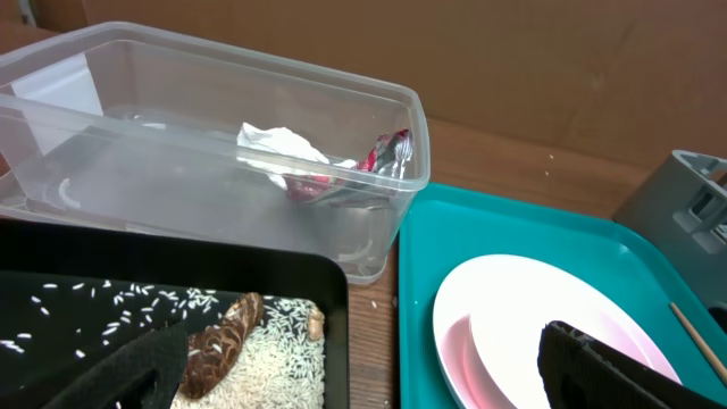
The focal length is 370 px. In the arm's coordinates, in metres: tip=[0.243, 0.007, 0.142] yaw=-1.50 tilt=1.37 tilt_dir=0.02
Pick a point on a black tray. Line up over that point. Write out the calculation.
Black tray: at (47, 249)
Where the gripper would land: below the image
Offset right in the image ≈ -0.182 m
Offset up in the image ≈ 0.116 m
Image right, in the arm's axes = (cos(yaw), sin(yaw)) = (cos(-1.50), sin(-1.50)) = (0.071, -0.997)
Image up, in the arm's axes = (-sin(yaw), cos(yaw)) = (0.997, 0.071)
Move = offset right × image right + offset up × image up = -0.182 × (0.071, -0.997) + 0.116 × (0.997, 0.071) = (0.103, 0.190) m
Goal = tip + move = (0.243, 0.007) + (0.103, 0.190) = (0.346, 0.197) m
Distance to move = √(0.103² + 0.190²) = 0.216 m
Already lined up (within 0.02 m)? 0.216 ≥ 0.02, so no
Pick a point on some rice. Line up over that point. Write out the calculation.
Rice: at (274, 380)
Where the gripper would land: below the image
Offset right in the image ≈ -0.022 m
Offset up in the image ≈ 0.058 m
Image right, in the arm's axes = (cos(yaw), sin(yaw)) = (cos(-1.50), sin(-1.50)) = (0.071, -0.997)
Image up, in the arm's axes = (-sin(yaw), cos(yaw)) = (0.997, 0.071)
Move = offset right × image right + offset up × image up = -0.022 × (0.071, -0.997) + 0.058 × (0.997, 0.071) = (0.056, 0.026) m
Goal = tip + move = (0.243, 0.007) + (0.056, 0.026) = (0.299, 0.033) m
Distance to move = √(0.056² + 0.026²) = 0.062 m
Already lined up (within 0.02 m)? 0.062 ≥ 0.02, so no
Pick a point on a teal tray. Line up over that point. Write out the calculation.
Teal tray: at (466, 225)
Where the gripper would land: below the image
Offset right in the image ≈ 0.146 m
Offset up in the image ≈ 0.245 m
Image right, in the arm's axes = (cos(yaw), sin(yaw)) = (cos(-1.50), sin(-1.50)) = (0.071, -0.997)
Image up, in the arm's axes = (-sin(yaw), cos(yaw)) = (0.997, 0.071)
Move = offset right × image right + offset up × image up = 0.146 × (0.071, -0.997) + 0.245 × (0.997, 0.071) = (0.255, -0.128) m
Goal = tip + move = (0.243, 0.007) + (0.255, -0.128) = (0.498, -0.121) m
Distance to move = √(0.255² + (-0.128)²) = 0.285 m
Already lined up (within 0.02 m)? 0.285 ≥ 0.02, so no
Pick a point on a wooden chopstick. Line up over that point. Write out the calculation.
Wooden chopstick: at (702, 348)
Where the gripper would land: below the image
Offset right in the image ≈ 0.338 m
Offset up in the image ≈ 0.123 m
Image right, in the arm's axes = (cos(yaw), sin(yaw)) = (cos(-1.50), sin(-1.50)) = (0.071, -0.997)
Image up, in the arm's axes = (-sin(yaw), cos(yaw)) = (0.997, 0.071)
Move = offset right × image right + offset up × image up = 0.338 × (0.071, -0.997) + 0.123 × (0.997, 0.071) = (0.147, -0.328) m
Goal = tip + move = (0.243, 0.007) + (0.147, -0.328) = (0.390, -0.321) m
Distance to move = √(0.147² + (-0.328)²) = 0.359 m
Already lined up (within 0.02 m)? 0.359 ≥ 0.02, so no
